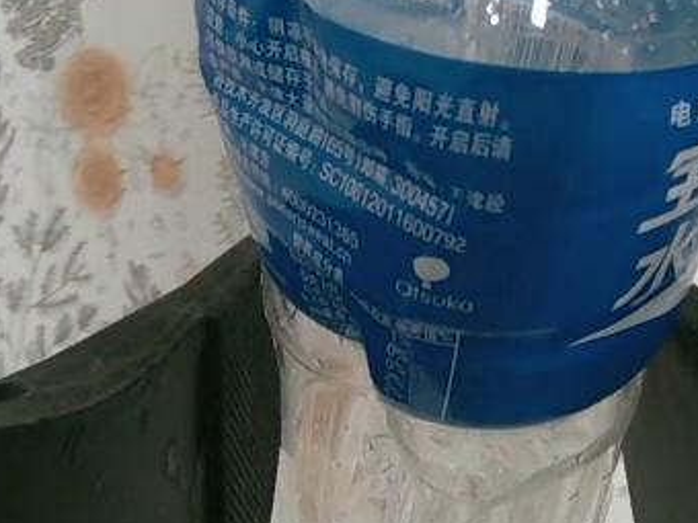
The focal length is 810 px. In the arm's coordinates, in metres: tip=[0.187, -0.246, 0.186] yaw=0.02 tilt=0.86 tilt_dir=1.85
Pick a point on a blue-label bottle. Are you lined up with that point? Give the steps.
Blue-label bottle: at (491, 103)
Spot straight below the gripper: (448, 244)
Error right in the picture ~ 0.029 m
Error up in the picture ~ 0.025 m
Picture right, in the arm's axes = (cos(yaw), sin(yaw)) = (cos(0.02), sin(0.02)) = (1.000, 0.020)
Picture up, in the arm's axes = (-sin(yaw), cos(yaw)) = (-0.020, 1.000)
Move = error right * picture right + error up * picture up = 0.029 * (1.000, 0.020) + 0.025 * (-0.020, 1.000) = (0.029, 0.026) m
Goal = tip + move = (0.187, -0.246) + (0.029, 0.026) = (0.216, -0.220) m
Length of the move = sqrt(0.029**2 + 0.026**2) = 0.039 m
Lined up (within 0.02 m)? 0.039 >= 0.02, so no
